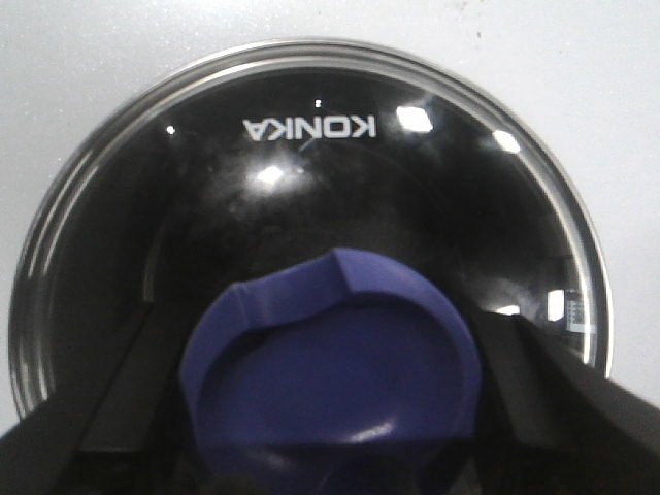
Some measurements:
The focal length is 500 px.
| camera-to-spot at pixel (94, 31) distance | 224 millimeters |
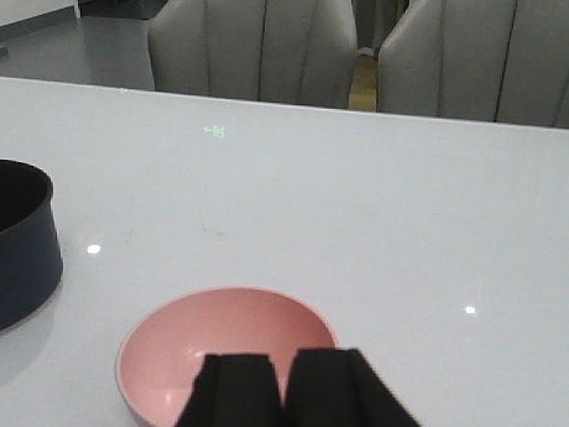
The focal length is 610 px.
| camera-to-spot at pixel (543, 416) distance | 395 millimeters |
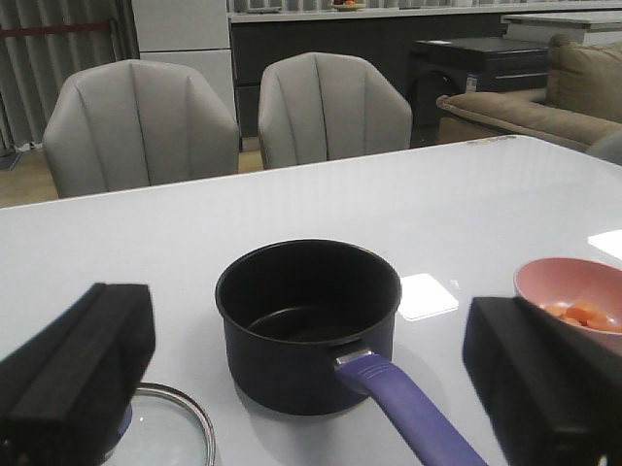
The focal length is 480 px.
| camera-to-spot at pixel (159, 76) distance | 1294 millimeters |
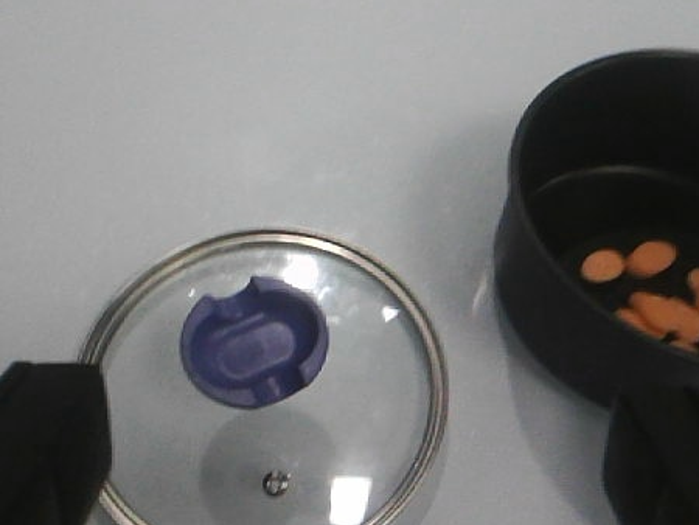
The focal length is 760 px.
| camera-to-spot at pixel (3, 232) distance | 409 millimeters |
